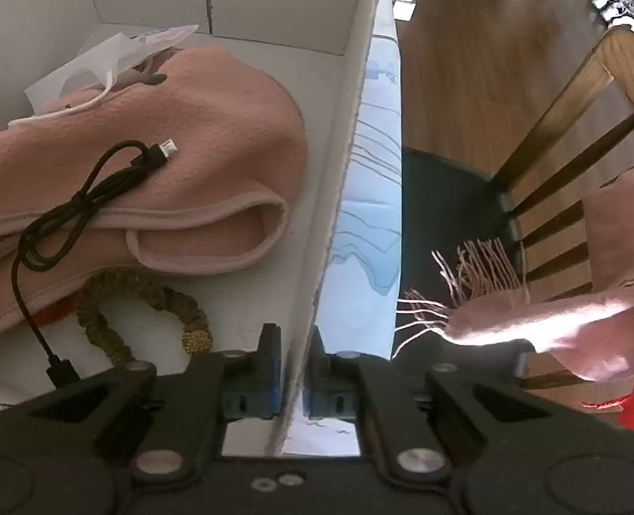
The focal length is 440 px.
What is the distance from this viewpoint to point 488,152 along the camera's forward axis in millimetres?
1181

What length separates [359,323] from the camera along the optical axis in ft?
0.753

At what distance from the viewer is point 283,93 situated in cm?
23.5

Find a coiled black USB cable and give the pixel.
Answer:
(75, 212)

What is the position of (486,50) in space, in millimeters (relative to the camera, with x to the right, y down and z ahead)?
(605, -716, 1351)

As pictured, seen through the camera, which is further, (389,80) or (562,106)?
(562,106)

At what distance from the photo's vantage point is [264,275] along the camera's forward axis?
226 millimetres

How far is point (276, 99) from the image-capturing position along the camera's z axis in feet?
0.738

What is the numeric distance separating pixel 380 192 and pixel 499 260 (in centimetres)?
39.3

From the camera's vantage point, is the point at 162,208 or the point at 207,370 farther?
the point at 162,208

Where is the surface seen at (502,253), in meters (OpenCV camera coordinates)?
(0.263, -0.004, 0.589)

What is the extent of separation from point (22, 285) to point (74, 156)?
0.065m

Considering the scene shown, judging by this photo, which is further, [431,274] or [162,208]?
[431,274]

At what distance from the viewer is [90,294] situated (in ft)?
0.625

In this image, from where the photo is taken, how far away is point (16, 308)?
0.170 meters

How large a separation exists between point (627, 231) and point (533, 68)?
4.181 ft

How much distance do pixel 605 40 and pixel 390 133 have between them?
0.327m

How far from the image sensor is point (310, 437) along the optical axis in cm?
19.9

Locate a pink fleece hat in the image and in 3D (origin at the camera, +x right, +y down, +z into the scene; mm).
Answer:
(195, 134), at (-54, -55, 188)
